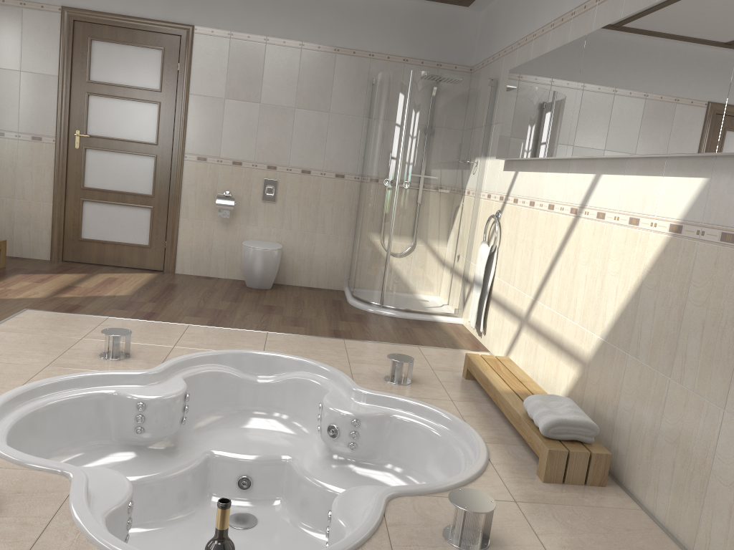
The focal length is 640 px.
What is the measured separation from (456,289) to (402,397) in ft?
6.67

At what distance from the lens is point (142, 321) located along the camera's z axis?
13.2 feet

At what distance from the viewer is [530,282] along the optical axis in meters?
3.75

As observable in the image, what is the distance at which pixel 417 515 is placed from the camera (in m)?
2.11

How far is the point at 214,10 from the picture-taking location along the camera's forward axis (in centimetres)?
535

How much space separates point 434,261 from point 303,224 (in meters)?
1.36

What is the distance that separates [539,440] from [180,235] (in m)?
4.01

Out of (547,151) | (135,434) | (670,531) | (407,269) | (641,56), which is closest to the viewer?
(670,531)

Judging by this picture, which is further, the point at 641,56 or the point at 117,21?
the point at 117,21

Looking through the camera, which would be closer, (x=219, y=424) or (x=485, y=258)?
(x=219, y=424)

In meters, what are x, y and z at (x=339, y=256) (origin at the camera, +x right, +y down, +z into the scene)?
(-0.25, -0.17, 5.82)

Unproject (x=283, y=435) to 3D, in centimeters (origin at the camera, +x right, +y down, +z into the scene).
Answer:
(-46, 89, 352)

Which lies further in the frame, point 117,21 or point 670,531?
point 117,21

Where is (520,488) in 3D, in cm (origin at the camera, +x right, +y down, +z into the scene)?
(58, 81, 241)

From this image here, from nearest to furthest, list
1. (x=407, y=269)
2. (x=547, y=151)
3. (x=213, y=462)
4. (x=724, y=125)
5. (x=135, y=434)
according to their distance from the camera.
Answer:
1. (x=724, y=125)
2. (x=135, y=434)
3. (x=213, y=462)
4. (x=547, y=151)
5. (x=407, y=269)

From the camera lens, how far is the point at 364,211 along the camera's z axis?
525 centimetres

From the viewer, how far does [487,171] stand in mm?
4846

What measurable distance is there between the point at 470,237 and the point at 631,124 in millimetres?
2446

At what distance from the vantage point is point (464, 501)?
1.98 metres

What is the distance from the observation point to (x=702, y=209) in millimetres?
2223

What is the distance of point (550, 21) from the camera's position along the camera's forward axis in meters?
3.88

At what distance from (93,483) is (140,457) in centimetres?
90

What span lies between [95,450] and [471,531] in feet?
6.18
